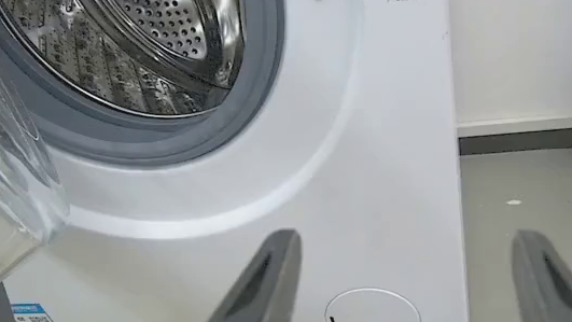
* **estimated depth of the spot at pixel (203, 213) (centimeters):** 59.3
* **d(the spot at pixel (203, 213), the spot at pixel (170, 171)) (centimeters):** 5.5
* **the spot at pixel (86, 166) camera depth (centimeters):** 60.0
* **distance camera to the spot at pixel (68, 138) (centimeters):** 59.0
